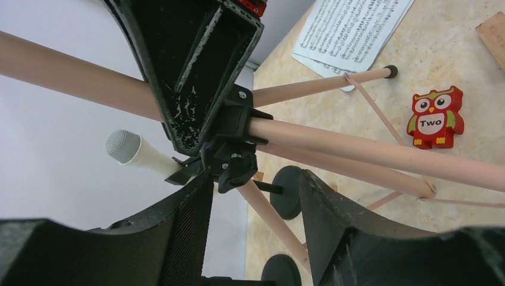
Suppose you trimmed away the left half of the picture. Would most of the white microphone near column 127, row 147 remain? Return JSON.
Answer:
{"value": "no"}
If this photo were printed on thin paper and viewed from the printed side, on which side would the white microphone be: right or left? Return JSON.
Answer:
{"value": "left"}
